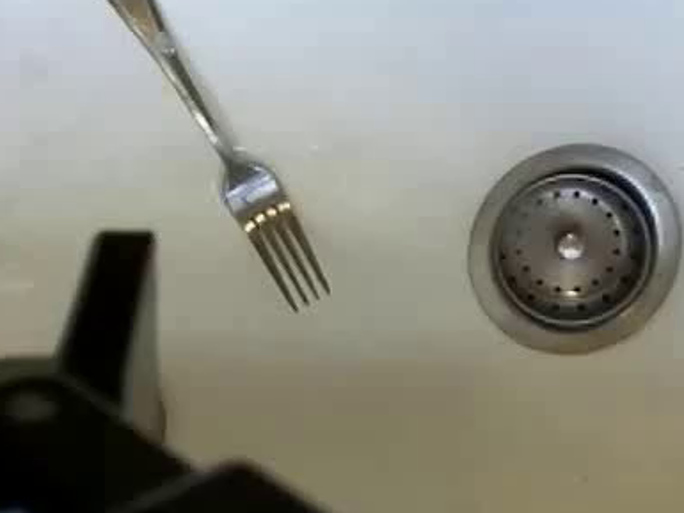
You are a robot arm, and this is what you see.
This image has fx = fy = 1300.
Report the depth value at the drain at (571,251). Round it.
0.69 m
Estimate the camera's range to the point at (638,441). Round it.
0.71 m
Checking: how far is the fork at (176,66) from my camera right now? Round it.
0.63 m
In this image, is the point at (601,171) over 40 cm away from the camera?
Yes
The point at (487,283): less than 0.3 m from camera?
No
